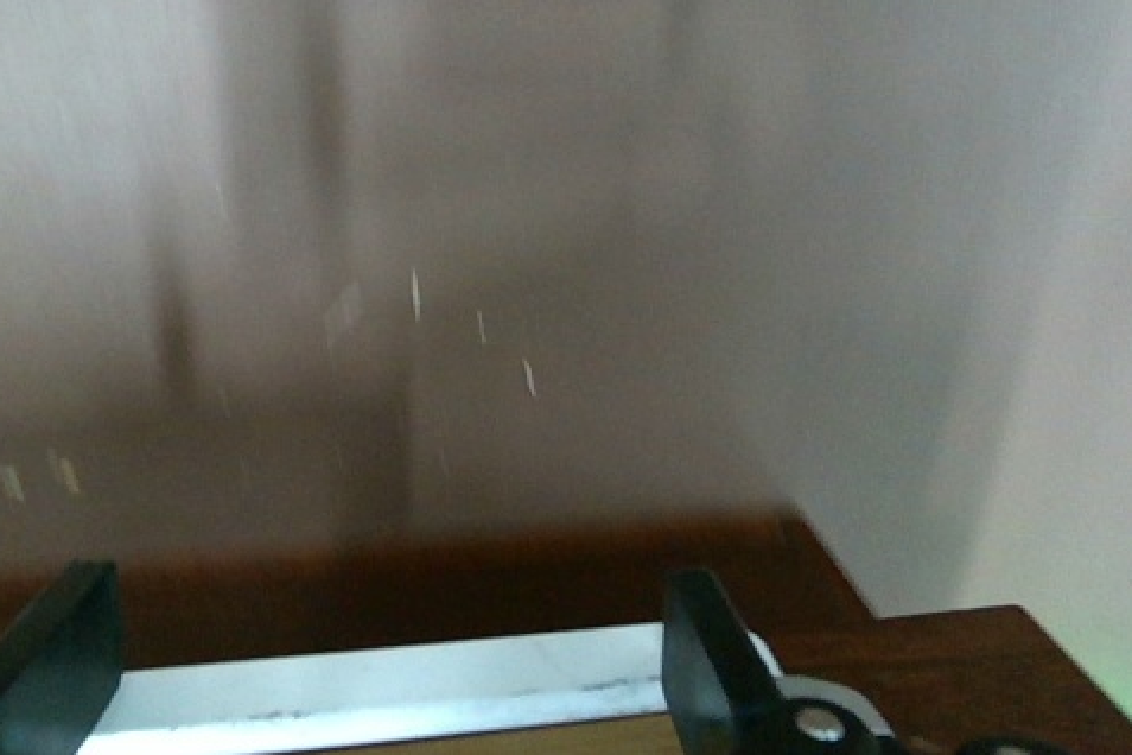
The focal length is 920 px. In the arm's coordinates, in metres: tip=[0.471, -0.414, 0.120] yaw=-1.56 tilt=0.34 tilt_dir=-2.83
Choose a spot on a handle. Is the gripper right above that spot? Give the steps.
Handle: pixel (371, 699)
Going straight down, the gripper lands at: (372, 309)
Offset right in the image ≈ -0.005 m
Offset up in the image ≈ -0.028 m
Image right, in the arm's axes = (cos(yaw), sin(yaw)) = (cos(-1.56), sin(-1.56)) = (0.011, -1.000)
Image up, in the arm's axes = (-sin(yaw), cos(yaw)) = (1.000, 0.011)
Move = offset right × image right + offset up × image up = -0.005 × (0.011, -1.000) + (-0.028) × (1.000, 0.011) = (-0.028, 0.005) m
Goal = tip + move = (0.471, -0.414) + (-0.028, 0.005) = (0.443, -0.409) m
Distance to move = √((-0.028)² + 0.005²) = 0.028 m
Lined up (within 0.02 m)? 0.028 ≥ 0.02, so no
